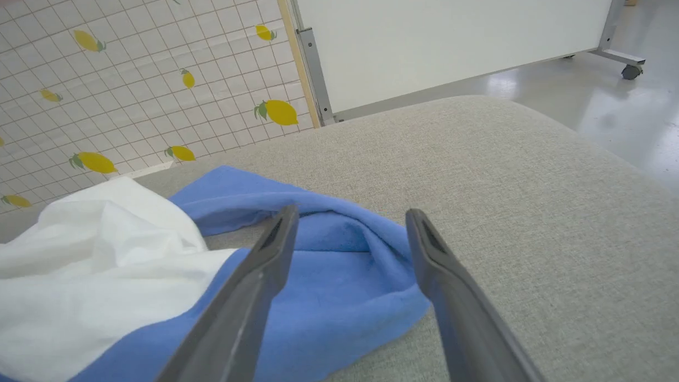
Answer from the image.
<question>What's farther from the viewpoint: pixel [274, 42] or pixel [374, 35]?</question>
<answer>pixel [374, 35]</answer>
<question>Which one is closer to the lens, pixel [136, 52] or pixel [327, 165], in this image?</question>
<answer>pixel [327, 165]</answer>
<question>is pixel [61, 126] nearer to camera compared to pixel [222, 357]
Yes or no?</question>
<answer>no</answer>
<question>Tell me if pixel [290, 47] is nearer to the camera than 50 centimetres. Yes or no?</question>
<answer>no</answer>
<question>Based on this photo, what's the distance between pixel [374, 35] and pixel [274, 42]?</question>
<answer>36.9 centimetres</answer>
